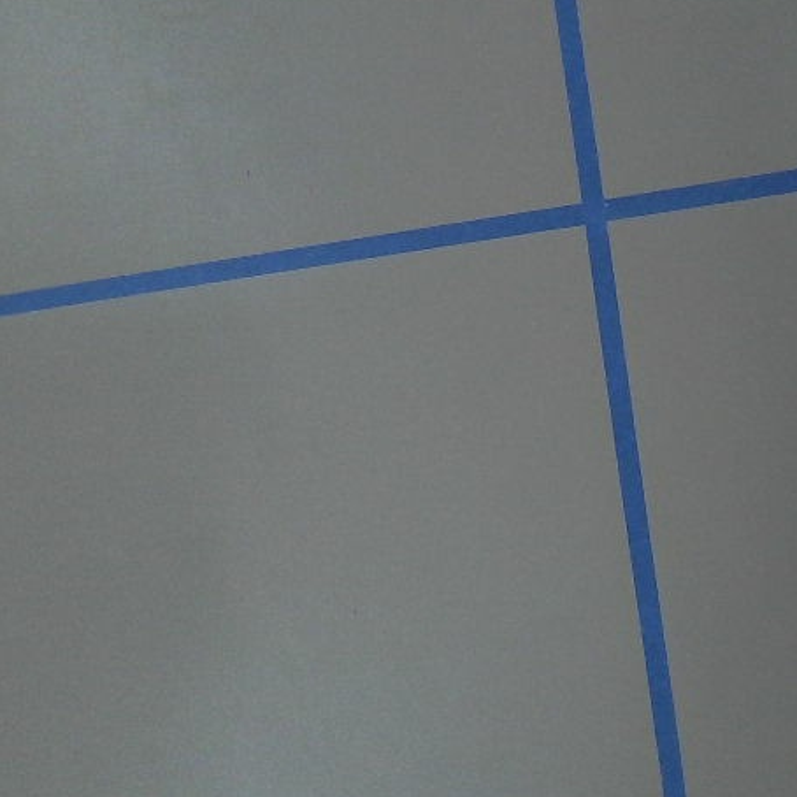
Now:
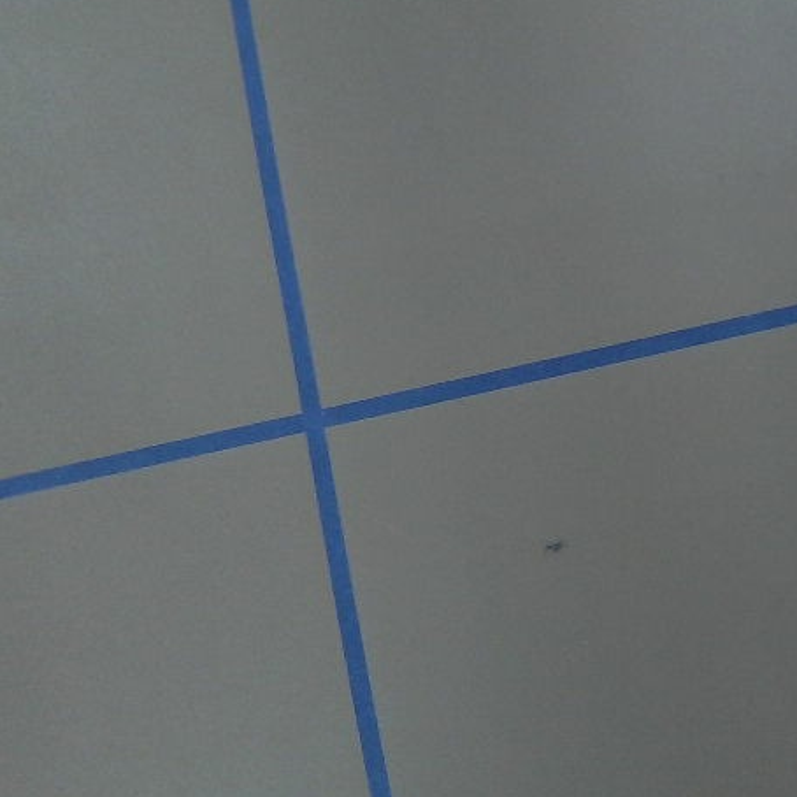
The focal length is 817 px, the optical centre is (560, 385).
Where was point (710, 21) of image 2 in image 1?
out of view
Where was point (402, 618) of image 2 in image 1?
[685, 441]
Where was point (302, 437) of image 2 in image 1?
[581, 231]
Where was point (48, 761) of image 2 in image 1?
[298, 558]
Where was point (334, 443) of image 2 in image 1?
[617, 239]
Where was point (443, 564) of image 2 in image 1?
[734, 384]
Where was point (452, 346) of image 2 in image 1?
[759, 135]
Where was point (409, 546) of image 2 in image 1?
[697, 362]
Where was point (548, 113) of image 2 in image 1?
out of view
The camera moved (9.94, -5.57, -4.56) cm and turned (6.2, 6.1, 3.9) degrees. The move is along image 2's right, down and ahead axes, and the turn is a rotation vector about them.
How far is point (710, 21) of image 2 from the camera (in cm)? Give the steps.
Match in image 1: out of view, so can't triangulate
Depth by eye ≈ 44.9 cm
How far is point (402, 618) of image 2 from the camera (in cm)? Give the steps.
Match in image 1: (685, 441)
Lens distortion: small
With the camera's turn undone = (685, 441) rotated by (-6.2, -6.1, -3.9) degrees = (605, 524)
Shift in x = 605 - 402 = 203 px
Pixels from centre = 605 - 560 = 45 px
Depth = (focal length × move right - pixels from centre × move ahead) / shift = (817 × 9.94 - 45 × (-4.56)) / 203 = (8120.98 - (-205.2)) / 203 = 8326.18 / 203 = 41.0 cm
